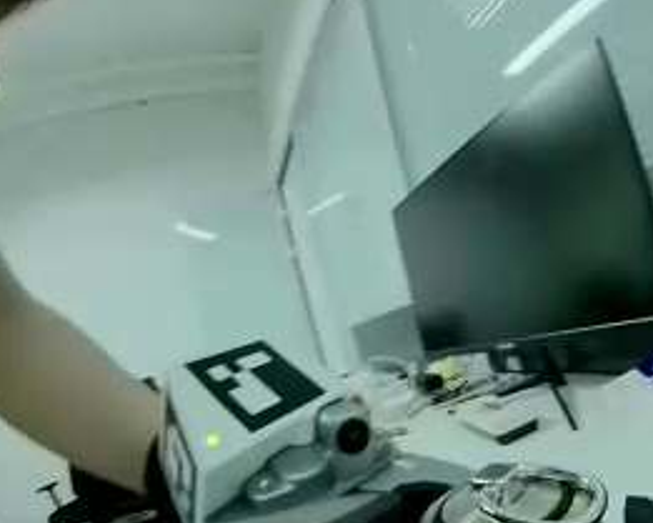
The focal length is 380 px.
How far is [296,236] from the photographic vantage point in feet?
10.225

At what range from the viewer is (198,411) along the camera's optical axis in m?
0.162

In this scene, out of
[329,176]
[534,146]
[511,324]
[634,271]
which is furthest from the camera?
[329,176]

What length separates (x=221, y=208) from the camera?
333.5 centimetres

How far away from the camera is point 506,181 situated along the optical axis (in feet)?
1.694

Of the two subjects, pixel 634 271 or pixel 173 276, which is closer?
pixel 634 271

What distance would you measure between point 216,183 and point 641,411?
11.235 feet

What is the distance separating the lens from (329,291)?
2367mm

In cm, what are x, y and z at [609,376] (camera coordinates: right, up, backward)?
(42.4, -17.9, -45.2)

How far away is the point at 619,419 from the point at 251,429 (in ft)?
1.356

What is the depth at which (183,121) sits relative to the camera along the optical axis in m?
3.448

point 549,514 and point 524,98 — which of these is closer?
point 549,514

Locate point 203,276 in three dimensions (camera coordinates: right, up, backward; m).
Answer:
(-0.960, -0.105, -3.196)

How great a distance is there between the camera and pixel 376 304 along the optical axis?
1622 mm

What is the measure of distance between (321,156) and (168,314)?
184.7 cm

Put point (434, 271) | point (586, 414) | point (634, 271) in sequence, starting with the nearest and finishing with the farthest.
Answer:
point (634, 271) → point (586, 414) → point (434, 271)

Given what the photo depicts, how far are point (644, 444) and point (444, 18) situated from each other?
39.46 inches

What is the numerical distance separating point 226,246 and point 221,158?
0.750m

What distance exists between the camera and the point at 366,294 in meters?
1.721

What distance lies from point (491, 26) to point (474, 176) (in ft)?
1.261

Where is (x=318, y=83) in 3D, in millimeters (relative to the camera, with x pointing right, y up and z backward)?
(-79, 865, -1908)

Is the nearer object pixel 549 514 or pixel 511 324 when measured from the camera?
pixel 549 514

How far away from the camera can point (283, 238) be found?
3.344 metres
